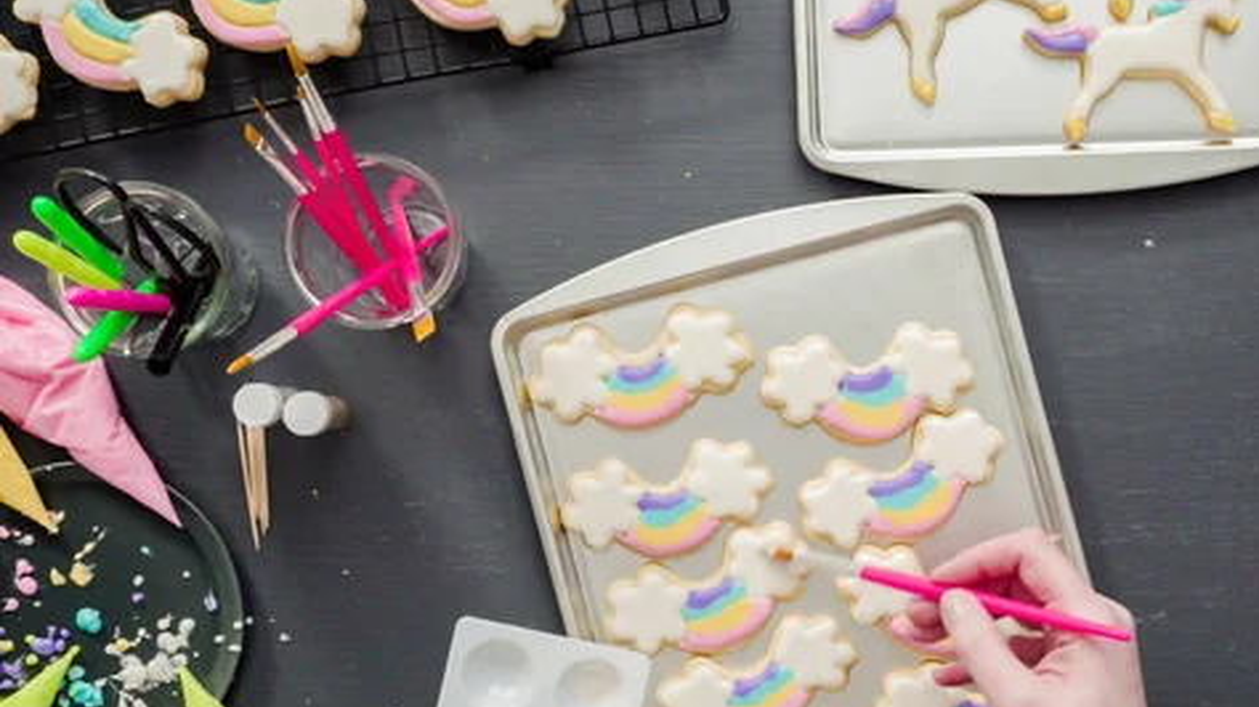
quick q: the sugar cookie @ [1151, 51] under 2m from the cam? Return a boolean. True
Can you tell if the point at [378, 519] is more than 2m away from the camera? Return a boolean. False
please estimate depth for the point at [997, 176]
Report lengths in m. 1.02m.
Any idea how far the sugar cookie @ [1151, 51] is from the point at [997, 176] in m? 0.10m.
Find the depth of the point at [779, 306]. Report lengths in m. 1.01m.
